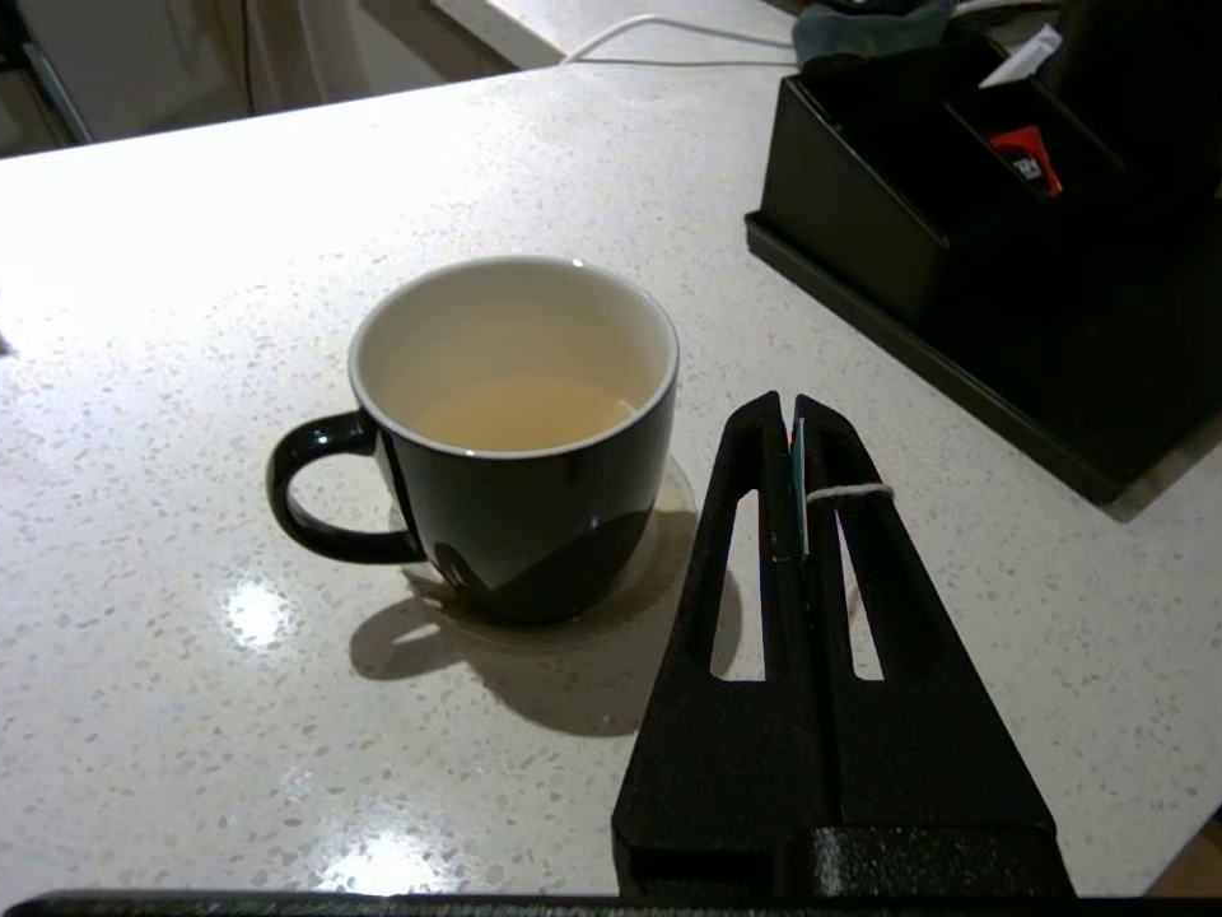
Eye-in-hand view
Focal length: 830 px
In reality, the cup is 9.2 centimetres wide.
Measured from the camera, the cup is 26.8 centimetres away.
